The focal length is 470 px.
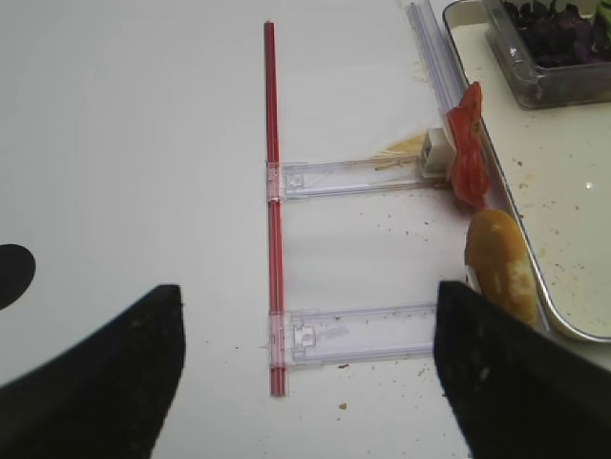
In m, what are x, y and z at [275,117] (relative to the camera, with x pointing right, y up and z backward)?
(-0.030, 0.087, -0.451)

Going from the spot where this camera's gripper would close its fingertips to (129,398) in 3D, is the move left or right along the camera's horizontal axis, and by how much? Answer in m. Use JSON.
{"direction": "left", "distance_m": 0.034}

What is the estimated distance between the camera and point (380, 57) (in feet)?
1.602

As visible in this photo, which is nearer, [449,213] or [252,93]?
[449,213]

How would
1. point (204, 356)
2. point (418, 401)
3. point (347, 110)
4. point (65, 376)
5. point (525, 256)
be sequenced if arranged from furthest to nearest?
point (347, 110) → point (204, 356) → point (418, 401) → point (525, 256) → point (65, 376)

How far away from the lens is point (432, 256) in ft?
1.184

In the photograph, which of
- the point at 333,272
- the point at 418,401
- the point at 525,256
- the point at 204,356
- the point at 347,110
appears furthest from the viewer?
the point at 347,110

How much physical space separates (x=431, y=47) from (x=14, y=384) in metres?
0.494

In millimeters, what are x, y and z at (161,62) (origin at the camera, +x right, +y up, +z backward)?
(-155, 155, -504)

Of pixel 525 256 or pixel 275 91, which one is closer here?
pixel 525 256

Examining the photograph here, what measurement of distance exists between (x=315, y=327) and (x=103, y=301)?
0.162 meters

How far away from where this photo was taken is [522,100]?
437 mm

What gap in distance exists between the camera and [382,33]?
509 mm

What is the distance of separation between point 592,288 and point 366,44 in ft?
1.037

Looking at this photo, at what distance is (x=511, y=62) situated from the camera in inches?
16.91

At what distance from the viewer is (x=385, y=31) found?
1.675 feet

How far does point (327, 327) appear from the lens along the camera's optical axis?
33.5 centimetres

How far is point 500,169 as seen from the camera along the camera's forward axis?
37.2 cm

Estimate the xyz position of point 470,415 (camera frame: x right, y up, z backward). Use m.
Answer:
(0.035, -0.044, -0.100)

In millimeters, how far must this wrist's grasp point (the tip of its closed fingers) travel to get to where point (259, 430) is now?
216

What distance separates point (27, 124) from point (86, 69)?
0.286ft

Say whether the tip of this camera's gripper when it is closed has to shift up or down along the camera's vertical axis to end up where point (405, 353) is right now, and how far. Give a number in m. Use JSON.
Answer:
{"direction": "down", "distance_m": 0.072}

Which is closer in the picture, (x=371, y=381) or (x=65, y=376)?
(x=65, y=376)

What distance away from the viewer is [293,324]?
338 mm

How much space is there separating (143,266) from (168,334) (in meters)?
0.280

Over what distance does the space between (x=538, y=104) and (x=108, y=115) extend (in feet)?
1.345

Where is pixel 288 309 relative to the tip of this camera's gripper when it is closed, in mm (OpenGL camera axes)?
(-14, -47, -223)
